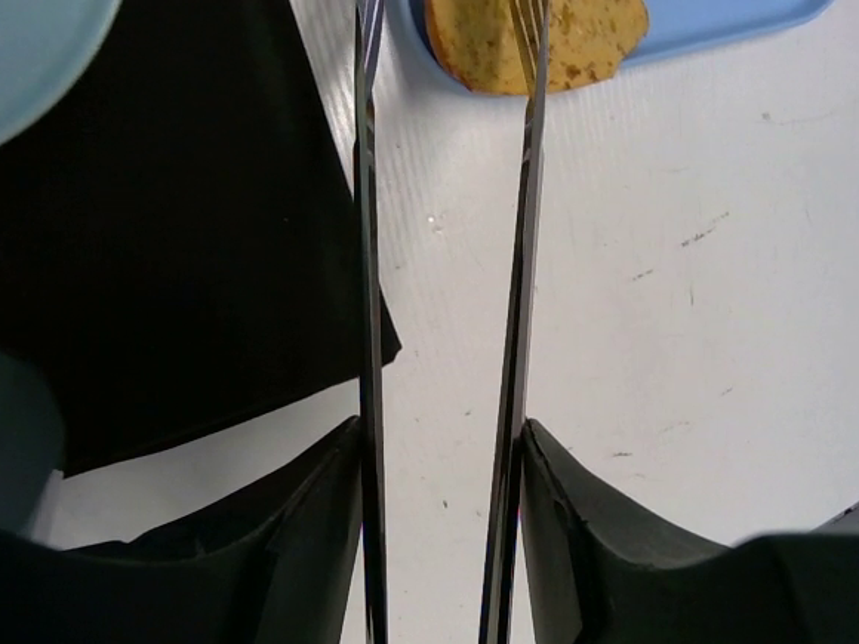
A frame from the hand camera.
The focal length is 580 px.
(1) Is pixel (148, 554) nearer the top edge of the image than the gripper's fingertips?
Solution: No.
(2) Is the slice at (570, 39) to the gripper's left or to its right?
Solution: Right.
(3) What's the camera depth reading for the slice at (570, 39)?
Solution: Approximately 213 mm.
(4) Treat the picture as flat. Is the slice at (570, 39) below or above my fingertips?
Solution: Above.
